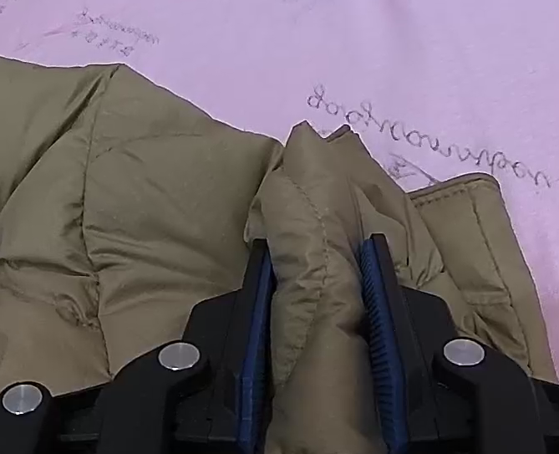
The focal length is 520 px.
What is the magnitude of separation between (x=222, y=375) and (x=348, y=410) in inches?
0.99

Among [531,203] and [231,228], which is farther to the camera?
[531,203]

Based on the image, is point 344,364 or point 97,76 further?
point 97,76

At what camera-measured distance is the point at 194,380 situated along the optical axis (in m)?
0.079

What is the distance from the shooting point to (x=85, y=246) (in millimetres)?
126

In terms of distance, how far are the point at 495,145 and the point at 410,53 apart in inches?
2.44

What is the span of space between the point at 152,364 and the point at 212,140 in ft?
0.229

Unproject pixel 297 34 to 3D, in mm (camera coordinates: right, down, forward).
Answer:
(8, -93, 239)

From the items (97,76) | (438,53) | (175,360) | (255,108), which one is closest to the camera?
(175,360)

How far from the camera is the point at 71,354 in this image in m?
0.118

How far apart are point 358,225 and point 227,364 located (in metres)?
0.050

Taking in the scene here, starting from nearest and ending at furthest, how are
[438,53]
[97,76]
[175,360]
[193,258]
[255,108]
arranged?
[175,360] → [193,258] → [97,76] → [438,53] → [255,108]

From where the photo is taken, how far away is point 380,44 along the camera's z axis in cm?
21.1

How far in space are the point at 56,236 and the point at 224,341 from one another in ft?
0.205

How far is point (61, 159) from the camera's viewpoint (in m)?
0.135

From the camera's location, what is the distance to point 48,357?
11.6 centimetres

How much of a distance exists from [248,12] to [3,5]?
0.308 m

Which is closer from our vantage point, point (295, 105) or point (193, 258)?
point (193, 258)

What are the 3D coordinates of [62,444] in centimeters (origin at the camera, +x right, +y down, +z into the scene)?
(-3.3, 3.5, 7.0)

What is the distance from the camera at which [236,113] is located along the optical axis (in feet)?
0.730

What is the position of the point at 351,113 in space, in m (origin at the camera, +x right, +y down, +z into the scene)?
(0.028, -0.044, 0.196)

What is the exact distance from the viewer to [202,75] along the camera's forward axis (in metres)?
0.249

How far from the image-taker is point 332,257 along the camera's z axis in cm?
10.7
